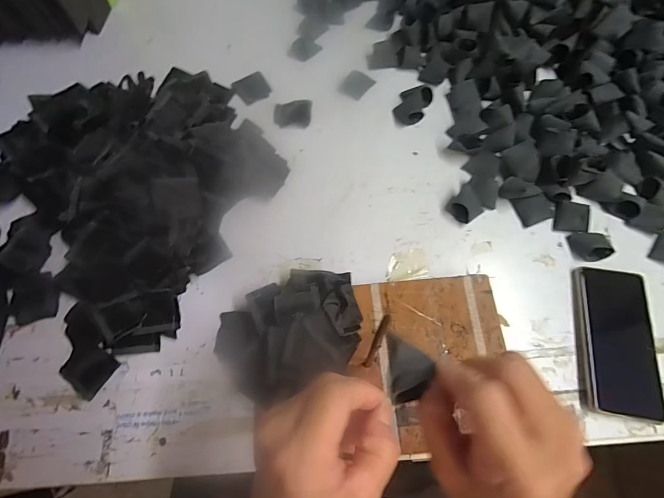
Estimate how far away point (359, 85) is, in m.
0.530
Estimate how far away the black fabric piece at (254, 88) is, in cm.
54.9
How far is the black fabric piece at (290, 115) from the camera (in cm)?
52.9
